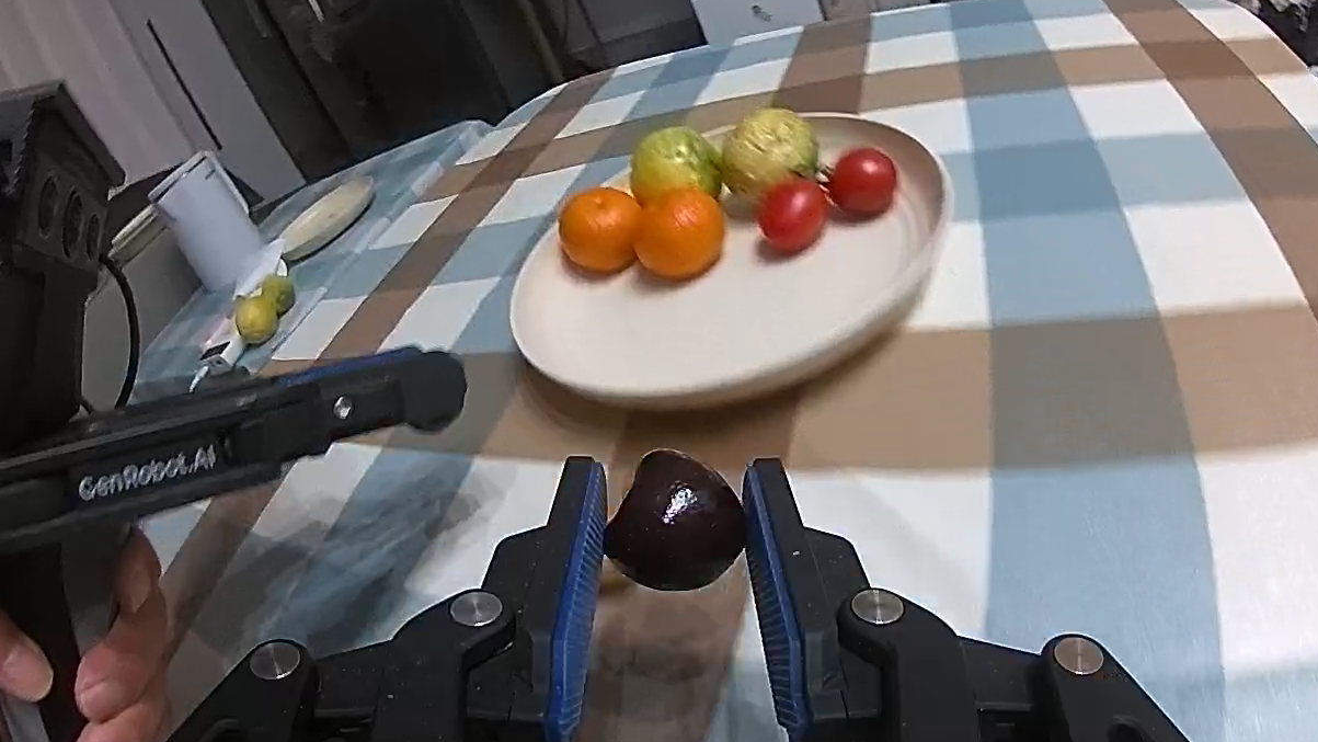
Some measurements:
What would you say the width of the orange at (679, 239) is in centimeters?
It measures about 4.0 cm.

Please determine how far apart the tomato at (794, 209) and the plate at (758, 323) are. I need it in centimeters.
The distance is about 5.5 cm.

